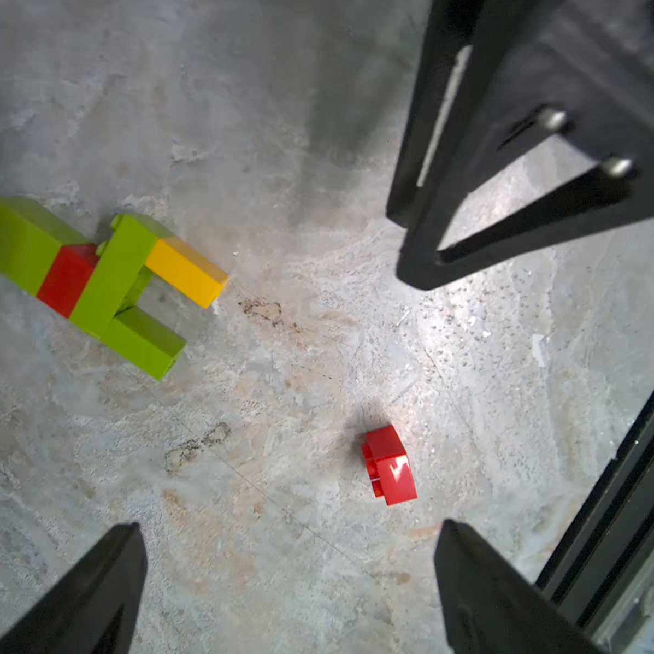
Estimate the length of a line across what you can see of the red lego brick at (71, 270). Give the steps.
Physical size ~ 3.7 cm
Edges: (52, 307), (85, 244)
Size in pixels = sqrt((85 - 52)**2 + (307 - 244)**2) = 71 px
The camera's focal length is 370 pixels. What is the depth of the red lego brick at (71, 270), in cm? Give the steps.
Depth = focal length * physical size / size in pixels = 370 * 3.7 / 71 = 19.3 cm
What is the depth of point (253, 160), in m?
0.20
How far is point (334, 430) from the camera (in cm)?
25.0
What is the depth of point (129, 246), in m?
0.19
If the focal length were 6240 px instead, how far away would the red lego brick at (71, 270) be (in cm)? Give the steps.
Depth = focal length * physical size / size in pixels = 6240 * 3.7 / 71 = 325.2 cm
